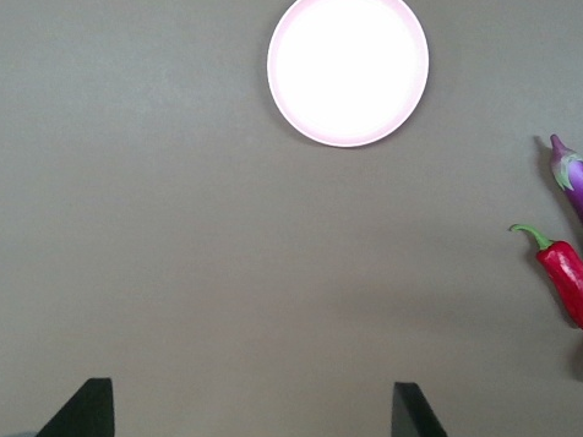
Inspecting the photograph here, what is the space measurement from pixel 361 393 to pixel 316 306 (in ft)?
0.48

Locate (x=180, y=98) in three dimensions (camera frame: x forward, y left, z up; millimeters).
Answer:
(628, 147, 158)

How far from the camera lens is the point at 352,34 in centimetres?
60.0

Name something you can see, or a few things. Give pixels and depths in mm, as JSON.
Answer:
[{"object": "pink plate", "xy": [348, 63], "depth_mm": 605}]

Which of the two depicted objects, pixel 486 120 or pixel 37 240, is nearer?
pixel 486 120

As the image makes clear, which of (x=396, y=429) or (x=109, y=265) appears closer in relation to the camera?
(x=396, y=429)

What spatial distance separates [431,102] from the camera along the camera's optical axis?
618mm

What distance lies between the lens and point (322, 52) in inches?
23.79

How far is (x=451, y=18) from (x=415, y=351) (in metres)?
0.45

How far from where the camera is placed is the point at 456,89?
0.61 m

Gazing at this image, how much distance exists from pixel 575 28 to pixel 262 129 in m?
0.41

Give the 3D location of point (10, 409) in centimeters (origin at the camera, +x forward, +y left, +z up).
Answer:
(70.4, 42.9, -29.2)

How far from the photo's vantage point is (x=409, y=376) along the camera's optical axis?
67.4 cm

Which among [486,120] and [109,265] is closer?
[486,120]

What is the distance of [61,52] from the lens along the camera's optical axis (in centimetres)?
62.4

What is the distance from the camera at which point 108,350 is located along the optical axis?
685mm

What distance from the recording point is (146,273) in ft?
2.18

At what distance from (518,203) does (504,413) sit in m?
0.30
